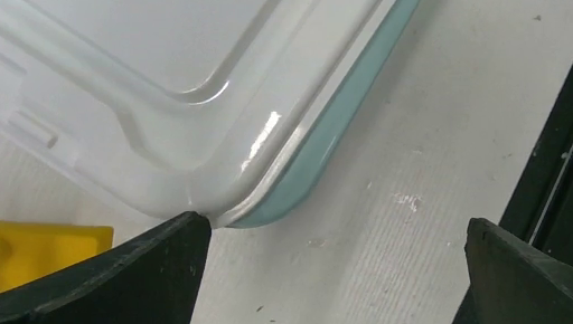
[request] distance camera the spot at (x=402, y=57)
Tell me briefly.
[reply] About 32.1 cm from the camera.
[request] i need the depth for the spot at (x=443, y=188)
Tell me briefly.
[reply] I'd say 31.8 cm.
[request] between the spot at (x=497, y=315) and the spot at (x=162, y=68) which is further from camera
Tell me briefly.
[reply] Farther: the spot at (x=162, y=68)
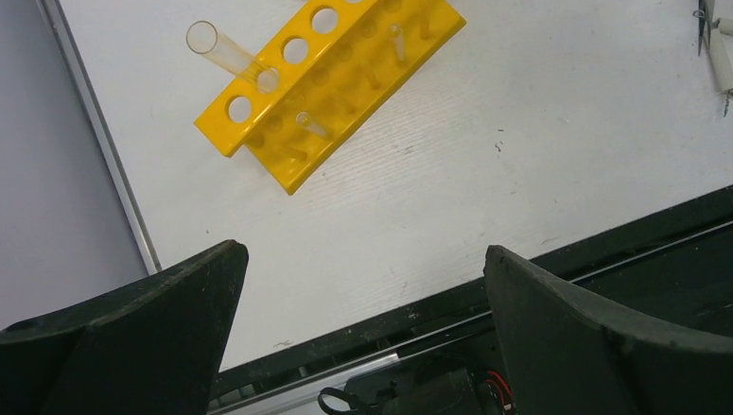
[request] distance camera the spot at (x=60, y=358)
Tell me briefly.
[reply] About 6.5 cm from the camera.
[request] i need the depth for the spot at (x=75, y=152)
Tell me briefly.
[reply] I'd say 46.3 cm.
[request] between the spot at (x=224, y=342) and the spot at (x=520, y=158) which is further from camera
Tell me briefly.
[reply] Farther: the spot at (x=520, y=158)
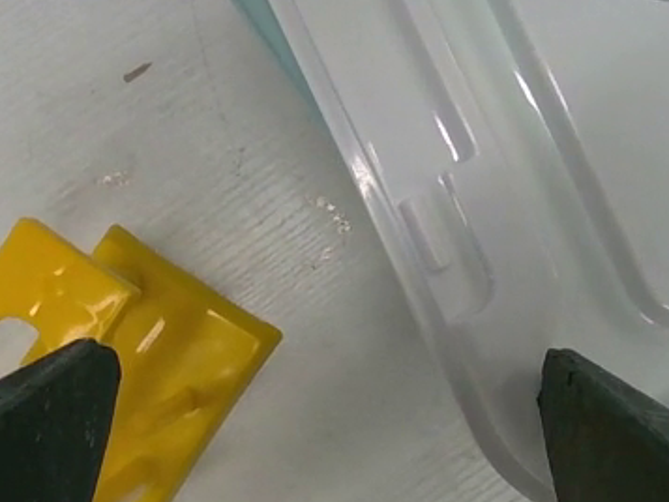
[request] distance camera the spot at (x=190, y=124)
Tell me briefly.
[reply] About 32.0 cm from the camera.
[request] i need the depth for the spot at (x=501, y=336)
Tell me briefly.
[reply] I'd say 15.3 cm.
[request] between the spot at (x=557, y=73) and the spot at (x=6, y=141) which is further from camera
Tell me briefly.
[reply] Farther: the spot at (x=6, y=141)
